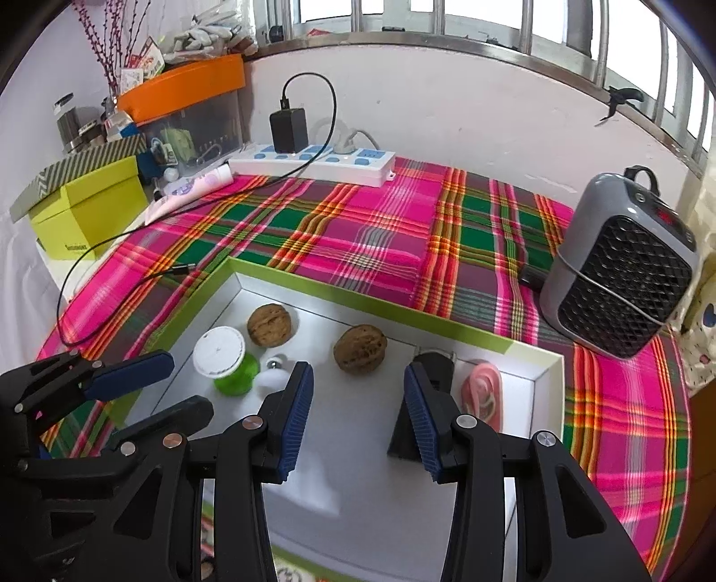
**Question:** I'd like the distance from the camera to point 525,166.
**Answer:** 356 mm

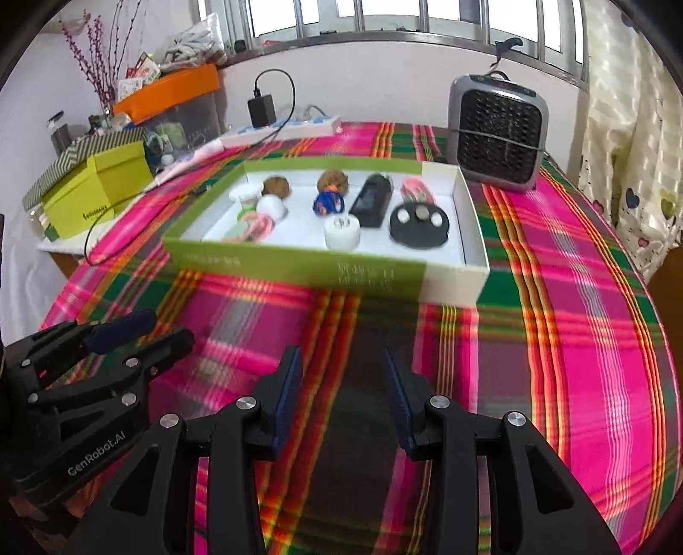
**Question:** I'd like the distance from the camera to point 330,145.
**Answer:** 370 mm

